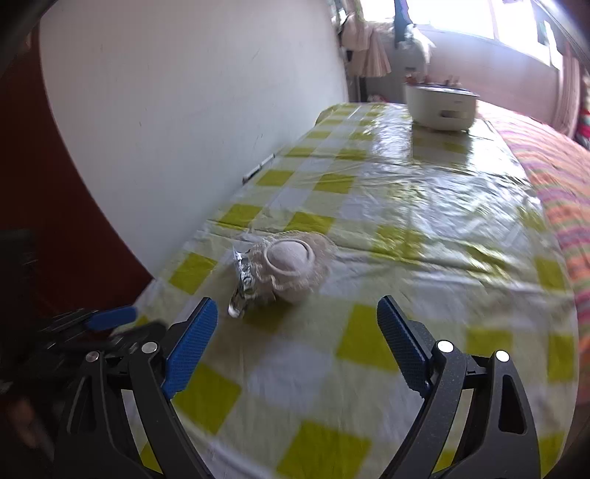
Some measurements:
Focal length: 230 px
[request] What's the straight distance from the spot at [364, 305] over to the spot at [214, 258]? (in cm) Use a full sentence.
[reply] The distance separating the spot at [364, 305] and the spot at [214, 258] is roughly 18.6 cm.
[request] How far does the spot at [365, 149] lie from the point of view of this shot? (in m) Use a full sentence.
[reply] Relative to the camera, the spot at [365, 149] sits at a depth of 0.411 m.
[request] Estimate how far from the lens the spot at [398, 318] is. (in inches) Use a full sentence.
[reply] The range from the camera to the spot at [398, 318] is 3.4 in.
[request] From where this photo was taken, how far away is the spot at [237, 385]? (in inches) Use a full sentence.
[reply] From the lens, the spot at [237, 385] is about 6.1 in away.
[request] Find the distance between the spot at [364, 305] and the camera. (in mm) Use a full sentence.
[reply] The camera sees the spot at [364, 305] at a depth of 188 mm.
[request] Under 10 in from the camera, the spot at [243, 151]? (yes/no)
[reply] No
